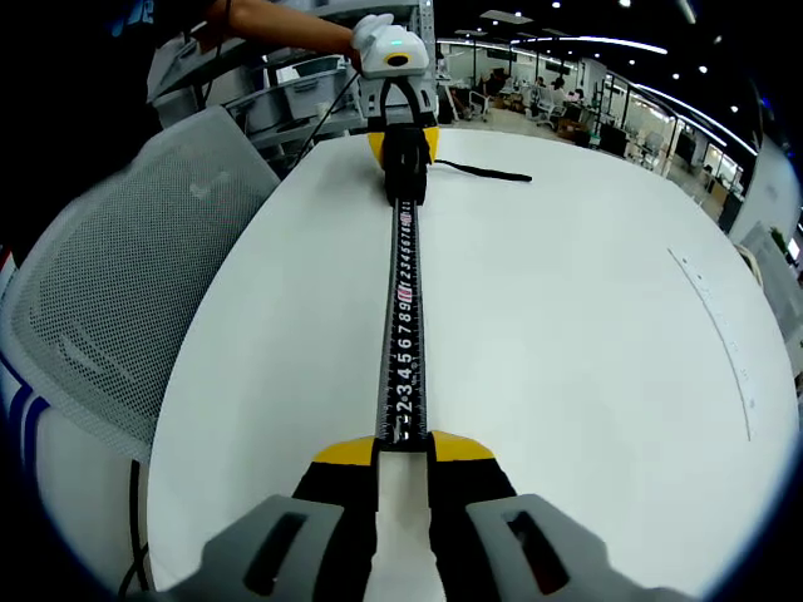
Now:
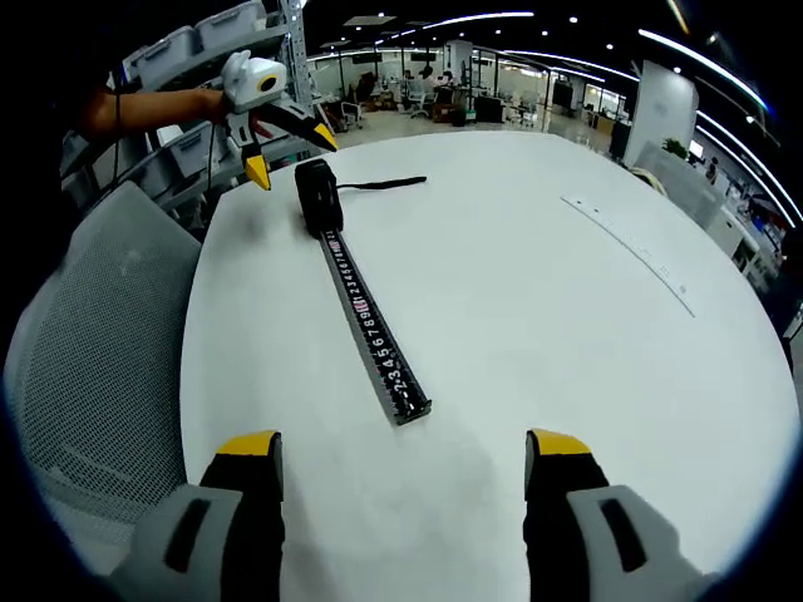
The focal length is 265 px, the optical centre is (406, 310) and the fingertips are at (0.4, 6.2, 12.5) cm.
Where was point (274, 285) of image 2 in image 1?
[328, 240]
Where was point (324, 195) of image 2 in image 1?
[409, 159]
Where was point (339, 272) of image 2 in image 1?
[398, 249]
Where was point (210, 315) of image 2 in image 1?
[255, 252]
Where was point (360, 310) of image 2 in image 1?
[402, 298]
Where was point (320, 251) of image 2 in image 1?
[390, 220]
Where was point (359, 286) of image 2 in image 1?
[412, 271]
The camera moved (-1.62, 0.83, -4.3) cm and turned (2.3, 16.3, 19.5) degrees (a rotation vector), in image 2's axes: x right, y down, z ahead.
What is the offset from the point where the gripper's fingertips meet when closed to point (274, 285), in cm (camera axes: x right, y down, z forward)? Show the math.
Match in image 1: (328, 240)
Lens distortion: too large to triangulate
Depth by eye ≈ 25.3 cm
Right of the camera ≈ -13.8 cm
Down from the camera ≈ -2.6 cm
Offset = (right, down, depth) − fingertips = (-13.8, -2.6, 25.3) − (0.4, 6.2, 12.5) = (-14.2, -8.8, 12.8) cm
Between the fingers? no
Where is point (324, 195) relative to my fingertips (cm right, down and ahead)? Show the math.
Match in image 1: (409, 159)
Lens distortion: too large to triangulate
Depth by eye ≈ 26.8 cm
Right of the camera ≈ -9.2 cm
Down from the camera ≈ -13.0 cm
Offset = (right, down, depth) − fingertips = (-9.2, -13.0, 26.8) − (0.4, 6.2, 12.5) = (-9.6, -19.2, 14.3) cm
Between the fingers? no
